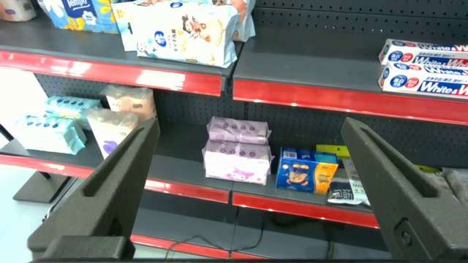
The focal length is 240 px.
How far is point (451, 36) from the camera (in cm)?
61.7
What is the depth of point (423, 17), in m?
0.599
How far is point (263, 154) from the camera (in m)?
0.738
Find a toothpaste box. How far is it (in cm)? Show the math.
Location: (426, 79)
Edges: (422, 94), (425, 65)
Size in pixels = √((425 − 422)² + (94 − 65)²) = 29 px
Physical size ≈ 5.2 cm
Distance = focal length × physical size ÷ size in pixels = 240 × 5.2 ÷ 29 = 43.0 cm
